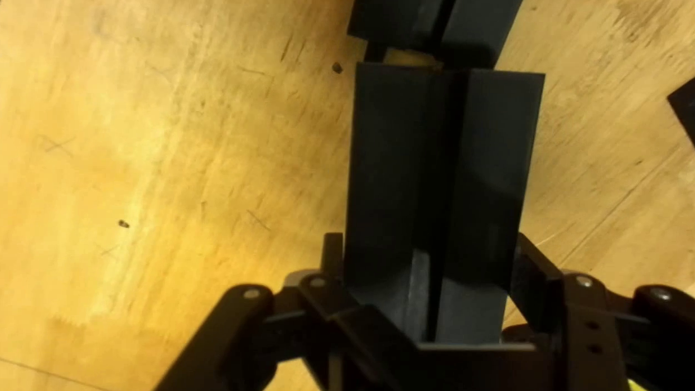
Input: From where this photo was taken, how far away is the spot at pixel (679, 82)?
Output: From the lens, the spot at pixel (679, 82) is about 187 millimetres away.
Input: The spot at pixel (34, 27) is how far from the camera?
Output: The camera sees the spot at pixel (34, 27) at a depth of 180 millimetres.
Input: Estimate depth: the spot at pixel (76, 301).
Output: The distance from the camera to the spot at pixel (76, 301) is 255 millimetres.
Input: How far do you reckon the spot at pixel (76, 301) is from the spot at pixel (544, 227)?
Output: In the real scene, the spot at pixel (76, 301) and the spot at pixel (544, 227) are separated by 282 millimetres, point to point.
